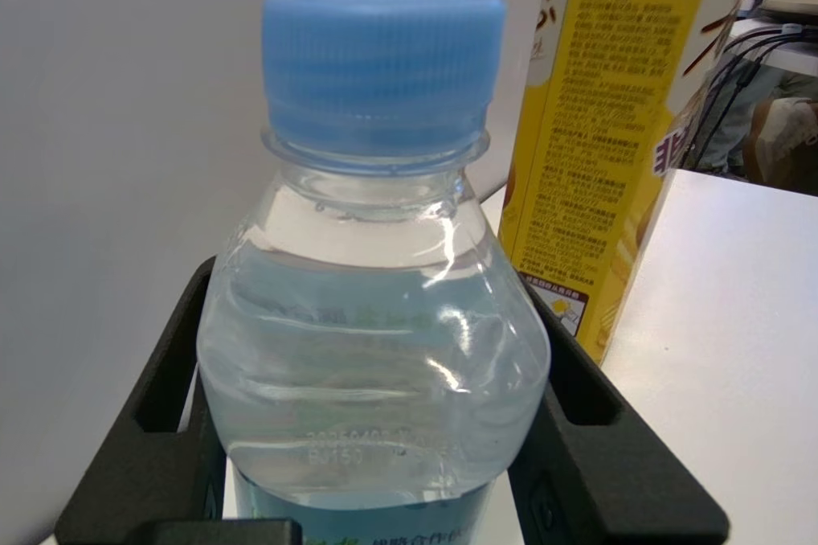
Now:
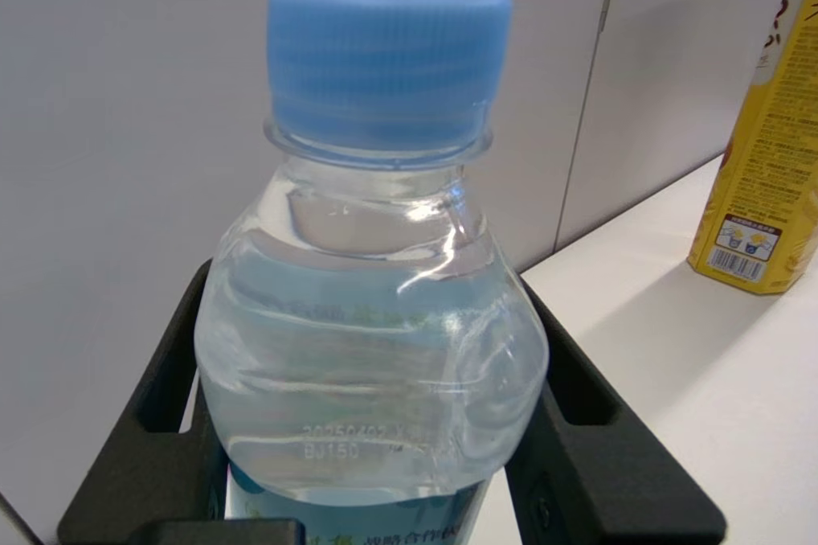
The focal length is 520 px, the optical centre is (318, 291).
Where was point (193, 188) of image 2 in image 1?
out of view
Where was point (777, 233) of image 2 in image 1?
[583, 299]
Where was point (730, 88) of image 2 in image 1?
[508, 107]
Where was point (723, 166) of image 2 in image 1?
[507, 205]
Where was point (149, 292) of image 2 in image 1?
out of view
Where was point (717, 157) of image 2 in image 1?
[505, 188]
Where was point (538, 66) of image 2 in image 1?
[196, 38]
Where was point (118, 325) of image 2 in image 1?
out of view
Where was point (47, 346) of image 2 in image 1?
out of view
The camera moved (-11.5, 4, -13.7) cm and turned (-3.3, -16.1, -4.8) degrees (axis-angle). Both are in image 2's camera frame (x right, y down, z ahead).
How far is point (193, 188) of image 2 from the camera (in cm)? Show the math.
In image 1: out of view, so can't triangulate
Estimated depth: about 22.0 cm
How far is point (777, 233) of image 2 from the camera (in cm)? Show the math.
In image 1: (583, 299)
Lens distortion: small
With the camera's turn undone = (583, 299) rotated by (3.3, 16.1, 4.8) degrees = (804, 301)
Shift in y = 301 - 233 = 68 px
Pixels from centre = 301 - 291 = 10 px
Depth = (focal length * move down - pixels from centre * move ahead) / shift = (520 * 4 - 10 * (-13.7)) / 68 = (2080 - (-137)) / 68 = 2217 / 68 = 32.6 cm
